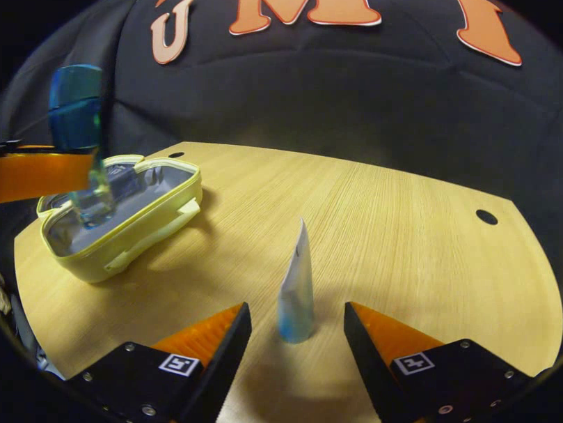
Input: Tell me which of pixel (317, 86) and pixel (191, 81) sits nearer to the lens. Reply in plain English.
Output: Pixel (317, 86) is nearer the lens.
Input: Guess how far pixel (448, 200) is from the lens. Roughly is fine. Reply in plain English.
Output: Approximately 14 inches.
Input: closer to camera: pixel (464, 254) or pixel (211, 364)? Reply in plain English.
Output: Pixel (211, 364) is closer to the camera.
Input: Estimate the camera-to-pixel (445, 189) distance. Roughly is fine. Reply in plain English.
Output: I'd estimate 15 inches.
